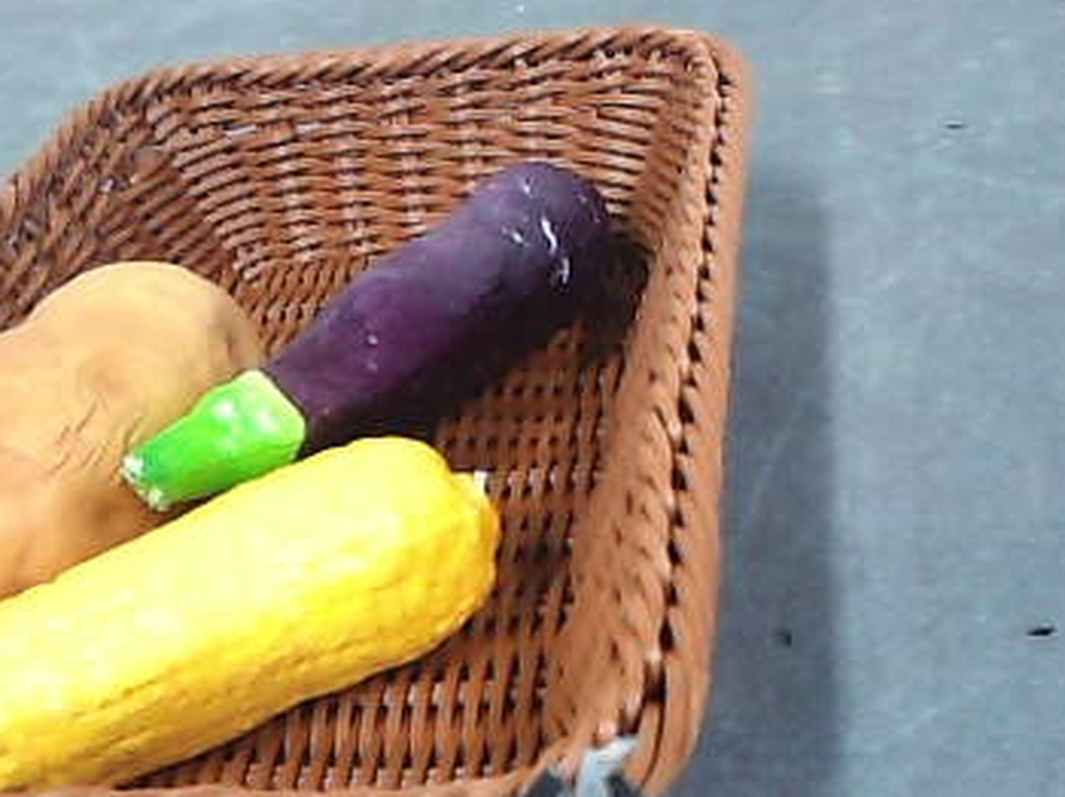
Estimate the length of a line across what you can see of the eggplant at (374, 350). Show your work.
Physical size ≈ 3.3 cm
Edge pixels: (332, 295), (426, 419)
Size in the image = sqrt((426 - 332)^2 + (419 - 295)^2) = 156 px
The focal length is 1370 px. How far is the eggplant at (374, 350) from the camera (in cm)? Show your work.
Depth = focal length * physical size / size in the image = 1370 * 3.3 / 156 = 29.0 cm
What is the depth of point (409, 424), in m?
0.300
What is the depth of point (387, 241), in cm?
41.6
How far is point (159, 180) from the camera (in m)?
0.401
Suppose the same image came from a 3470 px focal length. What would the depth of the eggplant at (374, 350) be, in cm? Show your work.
Depth = focal length * physical size / size in the image = 3470 * 3.3 / 156 = 73.4 cm
